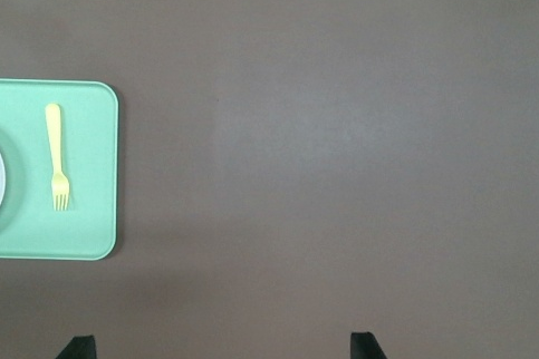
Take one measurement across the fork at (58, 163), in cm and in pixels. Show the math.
Physical span ≈ 15.9 cm
Opposite edges: (53, 103), (62, 210)
Span in pixels = √((62 − 53)² + (210 − 103)²) = 107 px
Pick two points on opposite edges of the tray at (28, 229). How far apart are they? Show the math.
Physical span ≈ 26.4 cm
Opposite edges: (2, 256), (6, 79)
Span in pixels = √((6 − 2)² + (256 − 79)²) = 177 px
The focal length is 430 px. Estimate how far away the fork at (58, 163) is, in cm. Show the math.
Distance from the camera = focal length × physical span ÷ span in pixels = 430 × 15.9 ÷ 107 = 63.9 cm
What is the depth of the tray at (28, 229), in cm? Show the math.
Distance from the camera = focal length × physical span ÷ span in pixels = 430 × 26.4 ÷ 177 = 64.1 cm
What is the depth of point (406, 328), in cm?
66.5
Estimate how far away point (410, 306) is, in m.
0.664
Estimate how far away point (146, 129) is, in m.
0.645
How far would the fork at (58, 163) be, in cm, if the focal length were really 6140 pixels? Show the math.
Distance from the camera = focal length × physical span ÷ span in pixels = 6140 × 15.9 ÷ 107 = 912.4 cm
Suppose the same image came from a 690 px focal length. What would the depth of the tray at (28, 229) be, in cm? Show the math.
Distance from the camera = focal length × physical span ÷ span in pixels = 690 × 26.4 ÷ 177 = 102.9 cm
